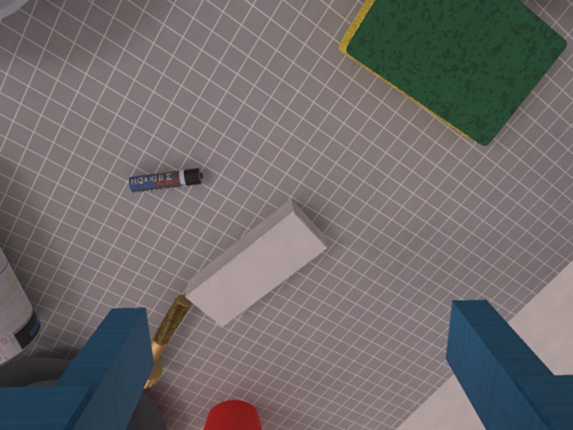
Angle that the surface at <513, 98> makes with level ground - 0°
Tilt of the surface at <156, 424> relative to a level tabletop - 23°
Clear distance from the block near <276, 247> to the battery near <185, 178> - 48 millimeters
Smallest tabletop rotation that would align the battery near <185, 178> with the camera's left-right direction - 6°
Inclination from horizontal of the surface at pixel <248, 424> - 81°
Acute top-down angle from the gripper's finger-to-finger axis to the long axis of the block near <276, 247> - 38°
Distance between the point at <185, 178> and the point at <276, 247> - 73 millimeters
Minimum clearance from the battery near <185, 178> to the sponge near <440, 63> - 111 millimeters
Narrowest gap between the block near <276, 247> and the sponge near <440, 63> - 94 millimeters
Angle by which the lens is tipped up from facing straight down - 26°
